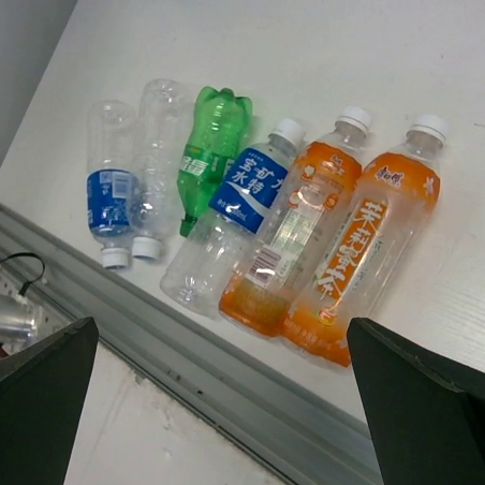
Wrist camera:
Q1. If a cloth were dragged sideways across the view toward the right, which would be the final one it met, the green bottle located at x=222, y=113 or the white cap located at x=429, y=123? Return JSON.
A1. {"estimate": "the white cap"}

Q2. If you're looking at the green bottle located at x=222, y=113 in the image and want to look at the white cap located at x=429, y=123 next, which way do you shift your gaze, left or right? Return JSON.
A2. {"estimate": "right"}

